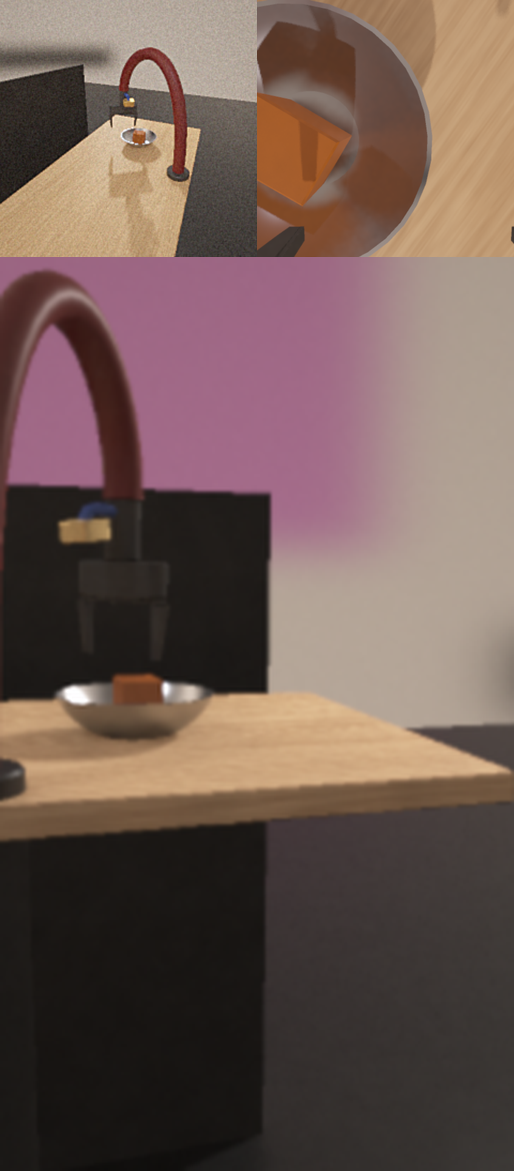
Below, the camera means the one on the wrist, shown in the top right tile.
Where does the block sit laterally compared with the fingertips (cm)?
Taken left-right from the claw, the block is located 7.0 cm to the left.
offset fingertips→the bowl, gripper frame, all three axes
I need it in cm.
The move that takes the tool tip to the bowl, in its own frame, is 5.4 cm to the left, 8.3 cm up and 7.6 cm forward.
Give the up/down error between the gripper's forward axis and the block, measured in the wrist camera view. I need it in cm.
In the wrist view, the vertical jog that puts the tool tip in line with the block is 4.4 cm up.
What's the distance from my viewpoint to the block (cm)?
The range from the camera to the block is 15.0 cm.
